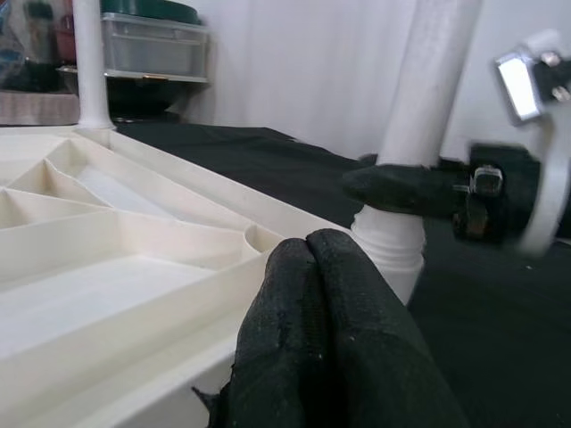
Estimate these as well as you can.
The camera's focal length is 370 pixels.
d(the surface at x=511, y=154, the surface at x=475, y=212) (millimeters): 38
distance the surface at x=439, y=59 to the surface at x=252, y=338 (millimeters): 190
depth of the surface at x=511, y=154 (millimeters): 201
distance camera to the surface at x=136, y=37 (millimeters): 1008
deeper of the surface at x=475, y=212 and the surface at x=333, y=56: surface at x=333, y=56
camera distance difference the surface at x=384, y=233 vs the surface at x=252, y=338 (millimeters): 157
